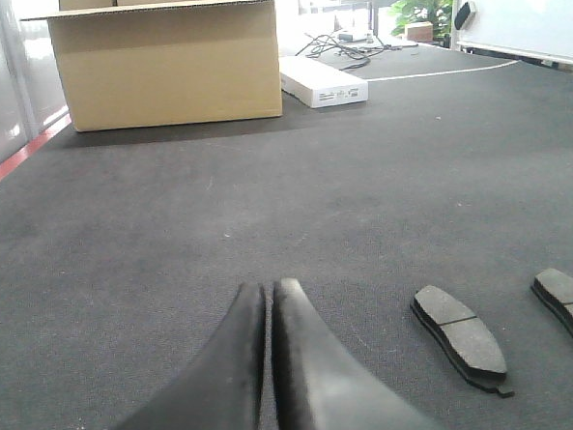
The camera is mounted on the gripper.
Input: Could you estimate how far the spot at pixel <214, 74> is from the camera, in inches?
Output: approx. 39.3 inches
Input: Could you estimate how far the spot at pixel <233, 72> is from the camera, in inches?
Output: approx. 39.4 inches
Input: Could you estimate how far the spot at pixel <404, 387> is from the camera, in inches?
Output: approx. 13.4 inches
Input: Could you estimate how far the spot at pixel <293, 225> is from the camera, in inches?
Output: approx. 22.2 inches
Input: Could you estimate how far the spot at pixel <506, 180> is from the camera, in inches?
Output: approx. 25.4 inches
